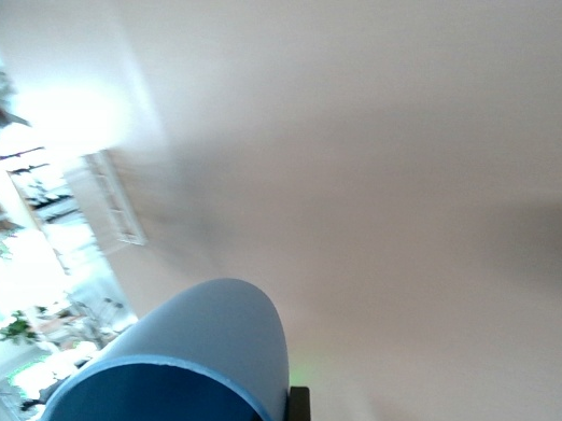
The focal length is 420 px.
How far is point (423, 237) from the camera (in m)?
0.403
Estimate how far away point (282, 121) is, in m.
0.465
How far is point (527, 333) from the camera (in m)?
0.372
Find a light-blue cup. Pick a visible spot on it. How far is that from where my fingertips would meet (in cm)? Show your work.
Where the fingertips would meet: pixel (288, 411), depth ≈ 16.4 cm
Light-blue cup: pixel (178, 387), depth ≈ 19.8 cm
Ahead = object depth − fingertip depth = 19.8 − 16.4 = 3.4 cm
Right of the fingertips ≈ -5.5 cm
Down from the fingertips ≈ 0.1 cm
Distance = √(ahead² + right² + down²) = √(3.4² + (-5.5)² + 0.1²) = 6.5 cm
